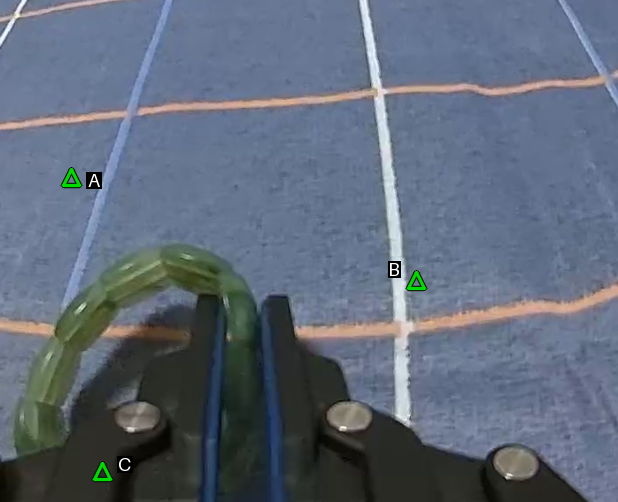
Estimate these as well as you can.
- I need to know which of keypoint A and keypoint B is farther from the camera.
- Seen from the camera, of keypoint A and keypoint B the further one is keypoint A.
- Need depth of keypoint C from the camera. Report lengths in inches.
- The scene depth at keypoint C is 3 inches.
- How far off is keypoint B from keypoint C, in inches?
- The estimated distance from keypoint B to keypoint C is 4 inches.
